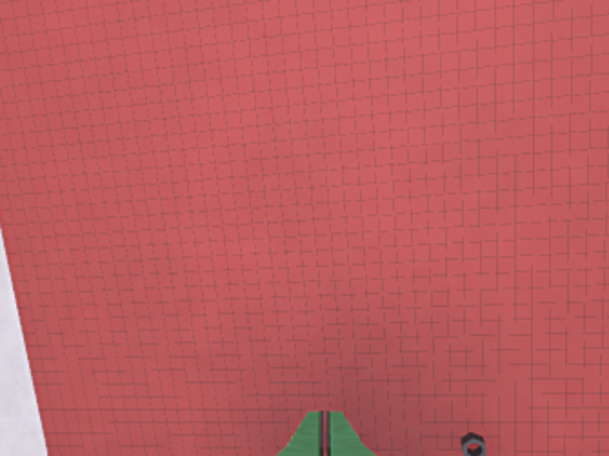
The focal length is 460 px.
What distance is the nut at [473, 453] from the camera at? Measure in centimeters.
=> 26.0 centimeters.
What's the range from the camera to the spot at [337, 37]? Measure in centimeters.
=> 24.2 centimeters.
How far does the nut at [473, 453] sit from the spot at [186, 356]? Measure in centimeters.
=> 18.3 centimeters.
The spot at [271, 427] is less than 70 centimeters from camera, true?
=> Yes.
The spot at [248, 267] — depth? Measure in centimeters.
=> 26.9 centimeters.
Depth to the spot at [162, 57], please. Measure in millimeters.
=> 259 millimeters.
